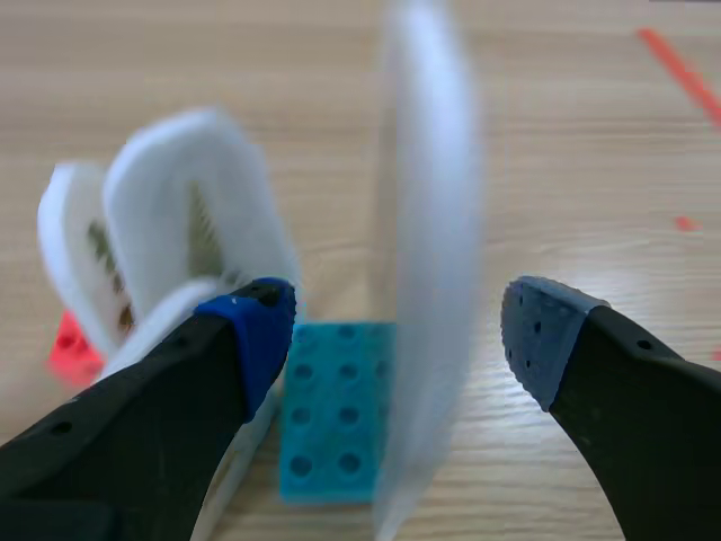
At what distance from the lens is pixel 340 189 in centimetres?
24.9

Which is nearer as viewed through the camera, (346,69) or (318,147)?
(318,147)

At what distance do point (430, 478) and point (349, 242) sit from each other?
0.117 metres

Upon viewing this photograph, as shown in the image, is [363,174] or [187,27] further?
[187,27]

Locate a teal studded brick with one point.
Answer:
(331, 424)

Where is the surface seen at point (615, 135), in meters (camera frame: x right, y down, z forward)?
(0.169, -0.097, 0.295)

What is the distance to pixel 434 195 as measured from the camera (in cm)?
25.1

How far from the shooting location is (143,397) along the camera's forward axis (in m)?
0.074

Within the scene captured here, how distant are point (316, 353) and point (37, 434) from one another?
0.097 metres

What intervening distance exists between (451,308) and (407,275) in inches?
1.05

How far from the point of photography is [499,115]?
11.83 inches

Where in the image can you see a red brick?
(71, 347)

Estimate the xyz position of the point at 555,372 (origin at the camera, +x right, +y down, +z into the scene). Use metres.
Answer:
(0.046, 0.023, 0.107)

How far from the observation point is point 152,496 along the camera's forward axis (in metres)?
0.078

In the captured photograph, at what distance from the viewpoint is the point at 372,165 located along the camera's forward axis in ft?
0.863

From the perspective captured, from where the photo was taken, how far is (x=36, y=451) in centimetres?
6.2

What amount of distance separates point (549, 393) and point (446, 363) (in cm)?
8.2

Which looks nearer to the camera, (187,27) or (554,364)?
(554,364)

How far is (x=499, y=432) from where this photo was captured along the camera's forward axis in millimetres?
175
